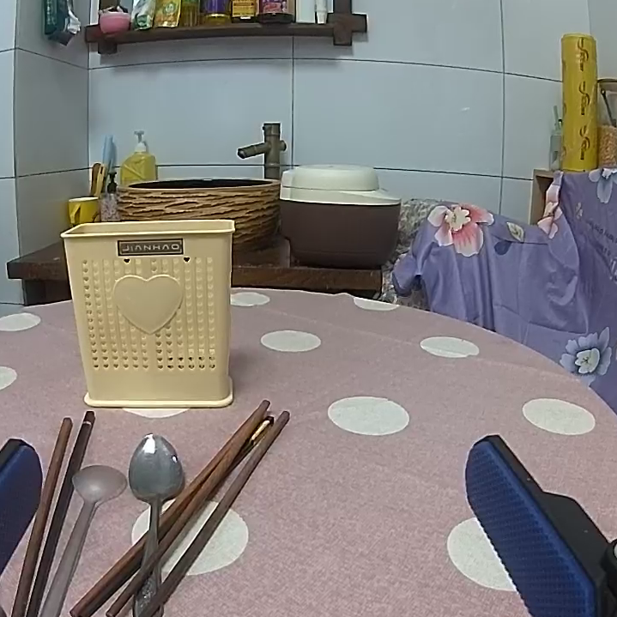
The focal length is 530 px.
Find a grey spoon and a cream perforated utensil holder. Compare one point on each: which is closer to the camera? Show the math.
Grey spoon: at (89, 499), depth ≈ 31.8 cm
Cream perforated utensil holder: at (159, 321), depth ≈ 43.3 cm
Compare the depths: 31.8 < 43.3
Closer: grey spoon
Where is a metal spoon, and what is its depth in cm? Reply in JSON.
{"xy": [154, 483], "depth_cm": 32.2}
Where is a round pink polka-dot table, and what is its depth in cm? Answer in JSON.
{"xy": [424, 595], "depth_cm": 23.3}
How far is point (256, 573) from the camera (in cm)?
25.8
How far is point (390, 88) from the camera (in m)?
1.326
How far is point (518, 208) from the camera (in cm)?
136.3
